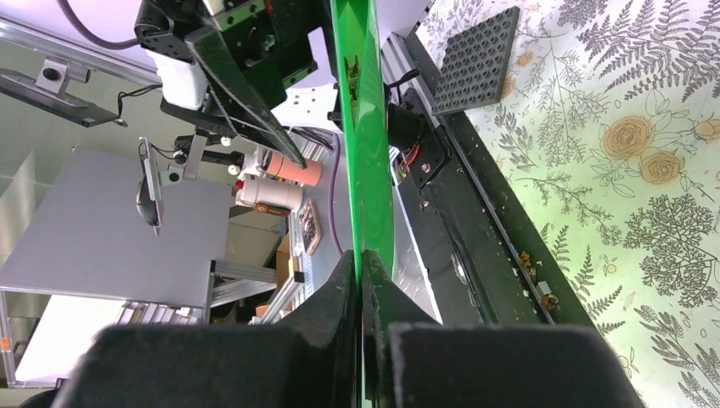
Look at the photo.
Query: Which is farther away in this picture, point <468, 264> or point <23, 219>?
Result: point <23, 219>
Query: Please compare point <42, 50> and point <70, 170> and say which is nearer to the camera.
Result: point <42, 50>
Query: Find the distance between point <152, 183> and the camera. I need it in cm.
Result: 71.8
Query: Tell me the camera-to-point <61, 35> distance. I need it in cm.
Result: 67.5
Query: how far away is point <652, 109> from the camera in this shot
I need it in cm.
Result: 30.9
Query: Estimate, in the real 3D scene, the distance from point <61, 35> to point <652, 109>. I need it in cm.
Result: 91.7
